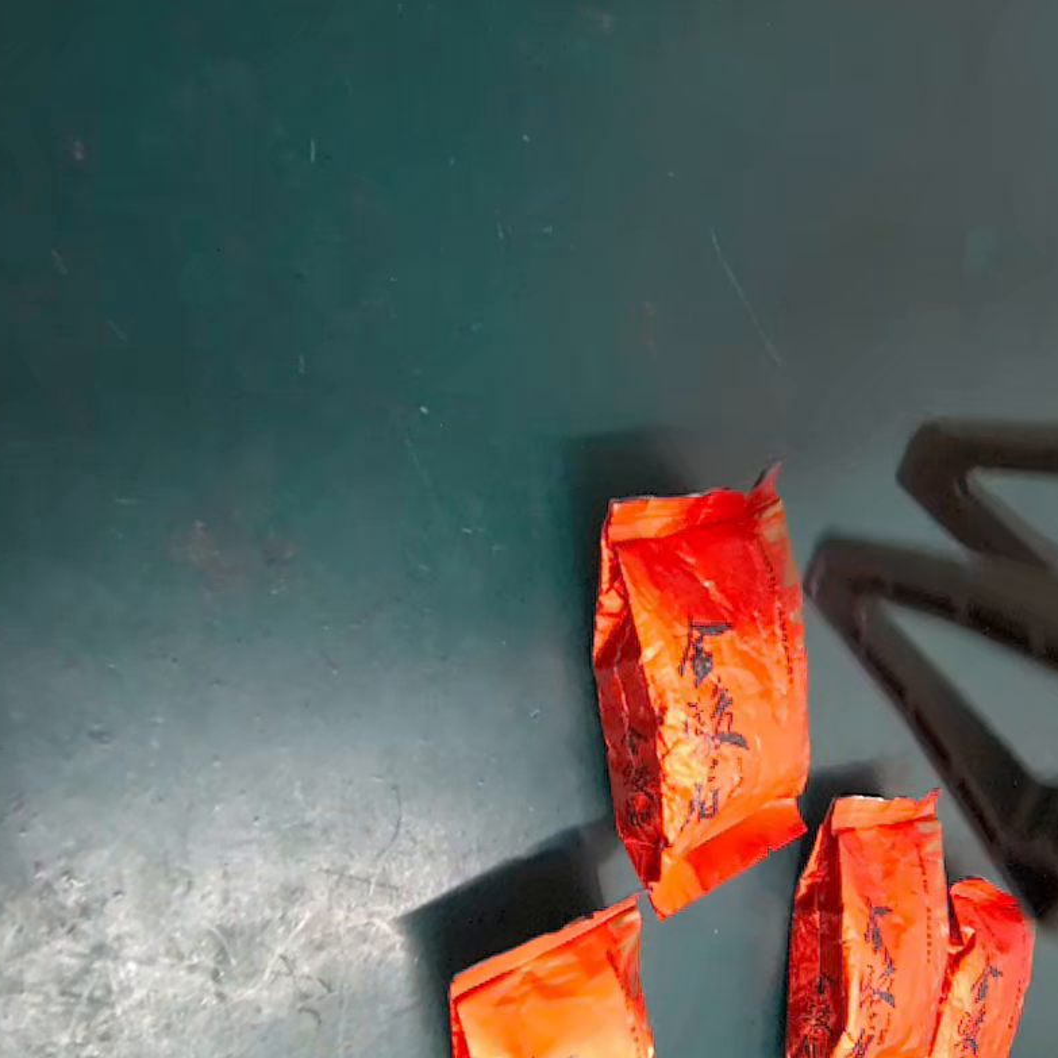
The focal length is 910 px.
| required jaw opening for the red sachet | 50 millimeters |
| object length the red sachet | 92 millimeters |
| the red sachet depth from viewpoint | 201 millimeters |
